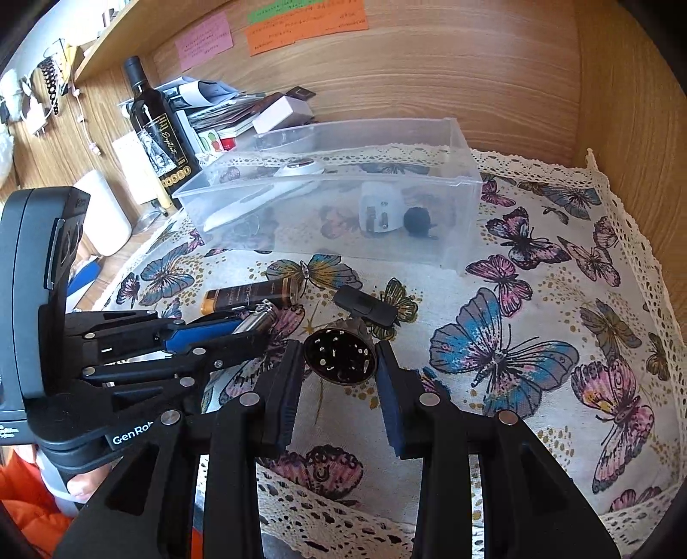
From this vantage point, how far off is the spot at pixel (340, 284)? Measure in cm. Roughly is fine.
19 cm
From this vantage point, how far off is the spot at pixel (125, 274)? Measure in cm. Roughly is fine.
25 cm
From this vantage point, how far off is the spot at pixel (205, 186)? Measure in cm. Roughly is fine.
24 cm
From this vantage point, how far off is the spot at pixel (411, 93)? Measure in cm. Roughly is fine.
30 cm
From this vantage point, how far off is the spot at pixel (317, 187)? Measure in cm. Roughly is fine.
16 cm
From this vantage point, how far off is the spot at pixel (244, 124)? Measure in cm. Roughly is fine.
34 cm
